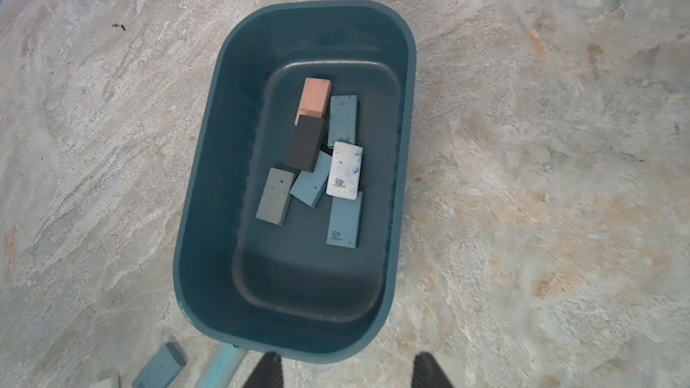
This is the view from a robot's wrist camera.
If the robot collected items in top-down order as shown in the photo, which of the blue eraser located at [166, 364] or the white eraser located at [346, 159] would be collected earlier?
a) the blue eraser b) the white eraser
b
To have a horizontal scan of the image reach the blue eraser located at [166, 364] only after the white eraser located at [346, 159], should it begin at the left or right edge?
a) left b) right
b
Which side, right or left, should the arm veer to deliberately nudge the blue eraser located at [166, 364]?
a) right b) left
b
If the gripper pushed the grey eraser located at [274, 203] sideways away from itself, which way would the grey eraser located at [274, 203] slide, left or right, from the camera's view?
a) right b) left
b
